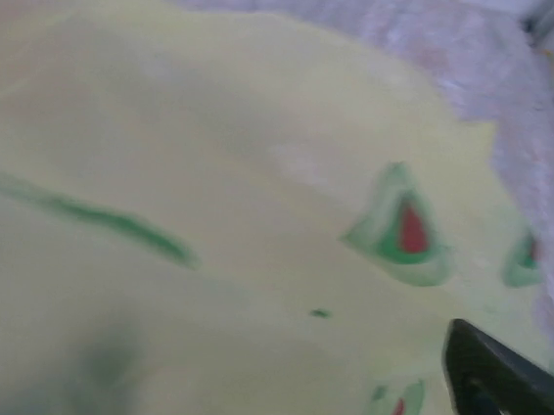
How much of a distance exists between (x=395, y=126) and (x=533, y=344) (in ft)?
0.714

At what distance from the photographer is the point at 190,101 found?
334 mm

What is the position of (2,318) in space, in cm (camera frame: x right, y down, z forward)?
(-17.5, 7.1, 24.6)

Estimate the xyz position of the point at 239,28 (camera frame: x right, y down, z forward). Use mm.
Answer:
(-38, -180, 382)

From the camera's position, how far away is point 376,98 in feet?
1.241

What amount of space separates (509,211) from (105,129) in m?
0.362

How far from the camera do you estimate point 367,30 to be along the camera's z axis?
418mm

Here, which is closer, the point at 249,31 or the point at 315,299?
the point at 315,299

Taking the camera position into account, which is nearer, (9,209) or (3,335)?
(3,335)

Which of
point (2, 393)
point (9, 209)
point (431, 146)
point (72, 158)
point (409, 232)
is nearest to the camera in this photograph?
point (2, 393)

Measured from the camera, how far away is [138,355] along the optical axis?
0.832ft

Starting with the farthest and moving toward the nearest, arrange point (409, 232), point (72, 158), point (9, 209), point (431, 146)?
point (431, 146) > point (409, 232) > point (72, 158) > point (9, 209)

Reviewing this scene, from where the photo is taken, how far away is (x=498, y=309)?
30.2 cm

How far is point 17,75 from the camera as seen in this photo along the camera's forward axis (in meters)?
0.313

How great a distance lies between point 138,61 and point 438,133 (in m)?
0.292

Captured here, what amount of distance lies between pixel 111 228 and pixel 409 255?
23.5 centimetres

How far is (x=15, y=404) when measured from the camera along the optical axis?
228 millimetres

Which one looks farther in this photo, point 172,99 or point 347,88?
point 347,88

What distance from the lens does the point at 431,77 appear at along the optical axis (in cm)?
40.6

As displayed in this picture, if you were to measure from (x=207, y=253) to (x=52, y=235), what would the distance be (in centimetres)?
10.9

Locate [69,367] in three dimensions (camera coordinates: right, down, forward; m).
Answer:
(-0.131, 0.101, 0.244)

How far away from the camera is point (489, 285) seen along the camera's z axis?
310 mm

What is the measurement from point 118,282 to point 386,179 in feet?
0.766
